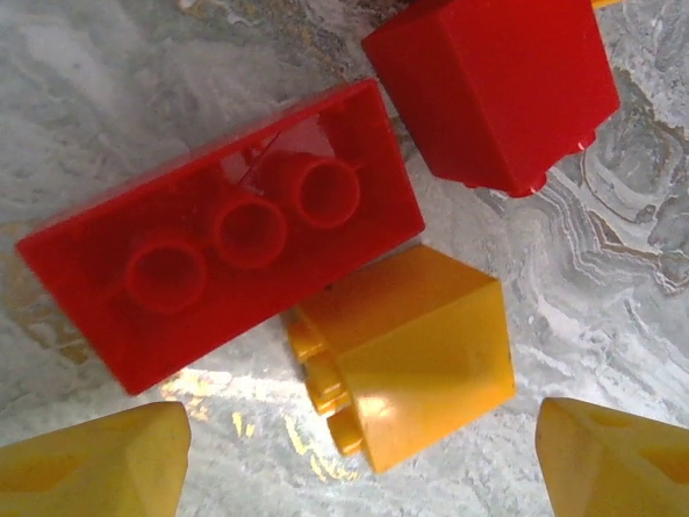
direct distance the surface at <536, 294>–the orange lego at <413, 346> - 0.072 metres.
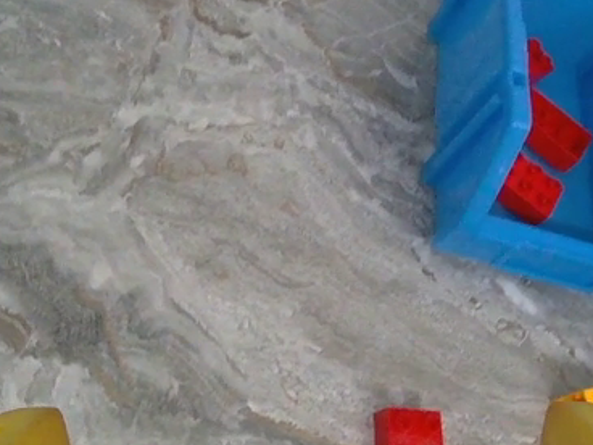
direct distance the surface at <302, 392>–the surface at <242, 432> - 0.039 metres.
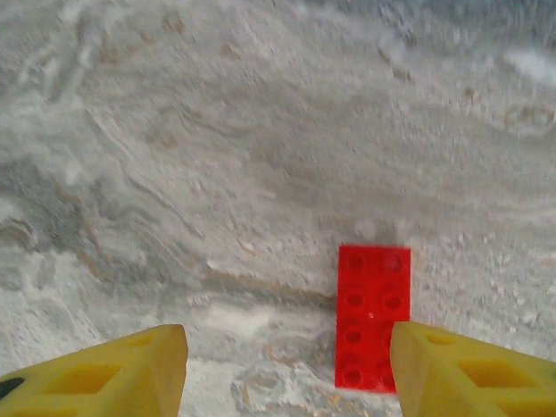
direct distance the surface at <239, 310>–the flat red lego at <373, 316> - 0.070 metres.
